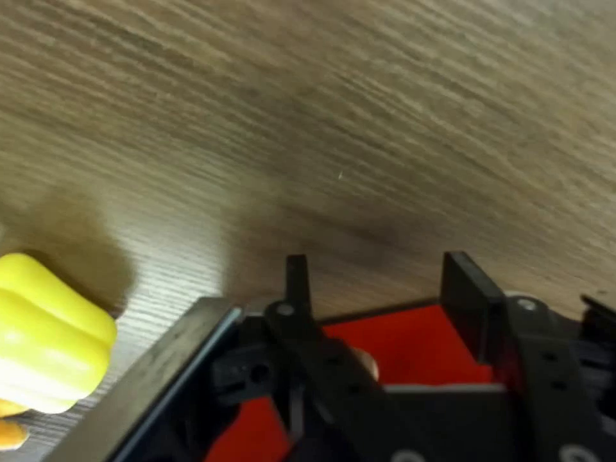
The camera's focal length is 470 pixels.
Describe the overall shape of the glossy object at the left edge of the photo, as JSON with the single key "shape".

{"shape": "rounded and lobed"}

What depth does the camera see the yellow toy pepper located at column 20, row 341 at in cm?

Approx. 16.7 cm

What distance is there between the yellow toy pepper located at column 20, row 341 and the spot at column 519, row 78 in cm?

Approx. 20.1 cm

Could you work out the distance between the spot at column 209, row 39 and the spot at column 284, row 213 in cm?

Approx. 7.0 cm

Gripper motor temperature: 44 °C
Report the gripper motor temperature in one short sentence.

The gripper motor temperature is 44 °C.

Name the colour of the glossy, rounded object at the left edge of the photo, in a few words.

Bright yellow

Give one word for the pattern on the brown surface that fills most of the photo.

Woodgrain

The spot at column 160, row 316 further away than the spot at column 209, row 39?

Yes

